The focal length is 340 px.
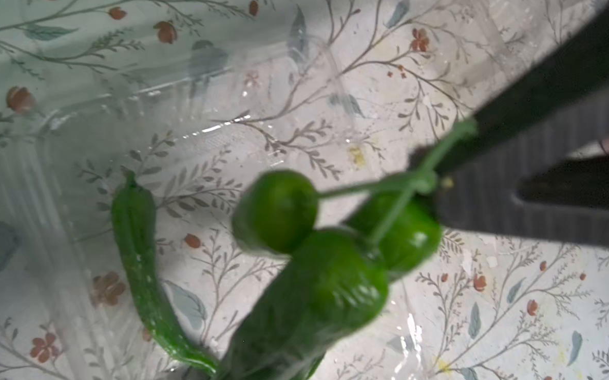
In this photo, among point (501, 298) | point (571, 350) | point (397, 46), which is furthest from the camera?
point (571, 350)

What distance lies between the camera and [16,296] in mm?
144

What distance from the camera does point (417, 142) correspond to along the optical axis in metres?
0.245

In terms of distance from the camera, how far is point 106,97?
6.56 inches

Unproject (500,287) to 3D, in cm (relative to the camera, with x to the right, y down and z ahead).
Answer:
(14.3, 6.9, 26.8)

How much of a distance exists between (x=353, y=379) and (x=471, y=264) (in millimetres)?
115

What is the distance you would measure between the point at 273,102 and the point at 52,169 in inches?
4.71

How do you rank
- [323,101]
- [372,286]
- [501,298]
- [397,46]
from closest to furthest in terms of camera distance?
[372,286]
[323,101]
[397,46]
[501,298]

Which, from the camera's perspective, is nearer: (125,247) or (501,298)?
(125,247)

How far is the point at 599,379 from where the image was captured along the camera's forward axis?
0.308m

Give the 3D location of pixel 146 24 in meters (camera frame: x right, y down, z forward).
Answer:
(-0.083, -0.080, 0.178)

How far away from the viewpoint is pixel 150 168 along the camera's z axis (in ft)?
0.566

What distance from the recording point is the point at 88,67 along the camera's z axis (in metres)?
0.164

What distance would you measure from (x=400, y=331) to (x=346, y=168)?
0.349ft

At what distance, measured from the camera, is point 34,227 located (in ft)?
0.488

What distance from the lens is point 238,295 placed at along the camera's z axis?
0.187m

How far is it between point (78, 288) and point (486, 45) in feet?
1.002

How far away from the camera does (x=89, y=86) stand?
0.164m

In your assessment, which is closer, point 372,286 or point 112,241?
point 372,286

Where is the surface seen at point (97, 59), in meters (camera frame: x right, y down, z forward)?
(-0.104, -0.061, 0.166)

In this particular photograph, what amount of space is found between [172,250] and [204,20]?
0.388 feet

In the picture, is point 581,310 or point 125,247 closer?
point 125,247

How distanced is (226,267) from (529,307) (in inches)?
9.35
